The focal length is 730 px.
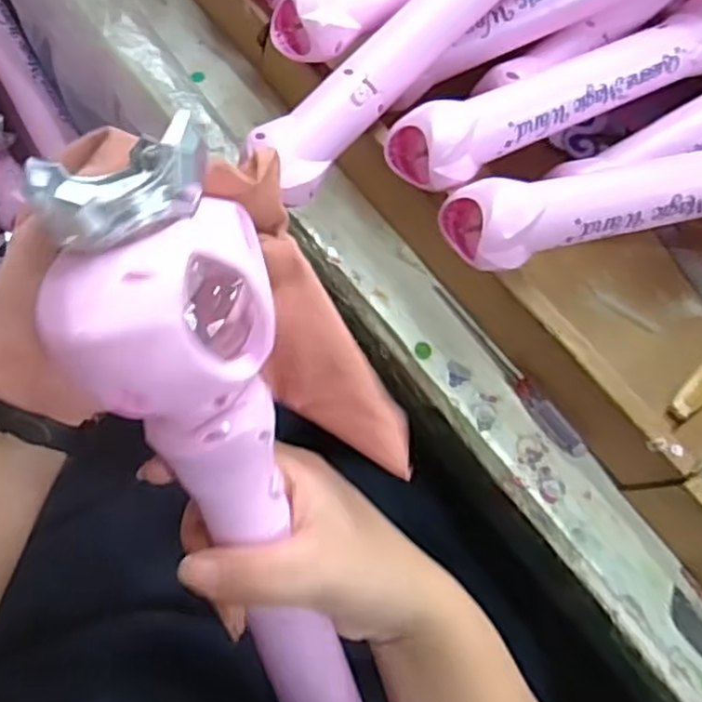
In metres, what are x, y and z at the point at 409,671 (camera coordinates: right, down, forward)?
(0.019, 0.140, 0.370)

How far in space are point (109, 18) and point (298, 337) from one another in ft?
0.936

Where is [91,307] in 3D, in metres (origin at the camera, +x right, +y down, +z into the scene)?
(-0.089, -0.015, 0.234)

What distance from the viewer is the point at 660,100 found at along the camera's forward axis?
1.740ft

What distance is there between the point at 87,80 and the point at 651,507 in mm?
457

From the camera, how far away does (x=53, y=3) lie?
47.3 centimetres

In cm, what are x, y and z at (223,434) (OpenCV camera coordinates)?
(-5.2, 3.1, 28.8)

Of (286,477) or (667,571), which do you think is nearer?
(286,477)

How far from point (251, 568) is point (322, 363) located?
88 mm

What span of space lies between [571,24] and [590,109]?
2.96 inches

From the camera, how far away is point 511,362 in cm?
47.9

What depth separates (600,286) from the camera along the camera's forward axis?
0.508 metres

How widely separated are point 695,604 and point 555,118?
0.278 metres

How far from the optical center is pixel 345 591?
320 millimetres

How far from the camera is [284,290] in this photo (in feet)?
1.035

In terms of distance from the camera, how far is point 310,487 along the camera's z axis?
1.105ft

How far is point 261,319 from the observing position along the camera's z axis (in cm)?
27.5

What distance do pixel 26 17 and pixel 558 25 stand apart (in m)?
0.406

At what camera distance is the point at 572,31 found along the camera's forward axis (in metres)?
0.487
